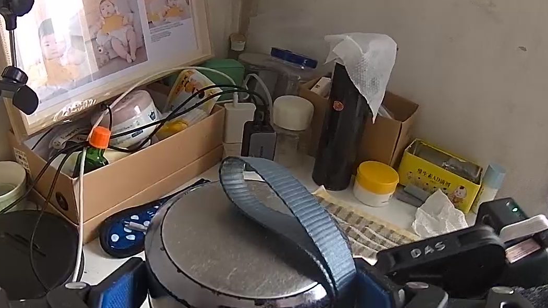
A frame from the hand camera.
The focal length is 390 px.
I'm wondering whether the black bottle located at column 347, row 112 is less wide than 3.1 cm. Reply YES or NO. NO
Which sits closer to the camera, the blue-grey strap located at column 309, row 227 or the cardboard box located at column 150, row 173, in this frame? blue-grey strap
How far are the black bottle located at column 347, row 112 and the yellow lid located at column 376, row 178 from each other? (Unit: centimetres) 11.4
